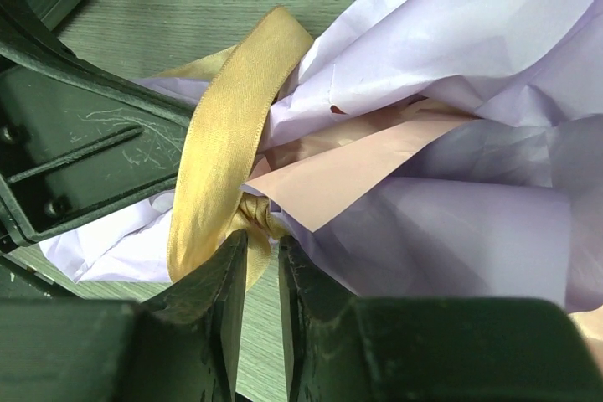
**Question:** The gripper tips — how far from the tan ribbon located at (215, 211)? Use cm.
**Answer:** ~2.8 cm

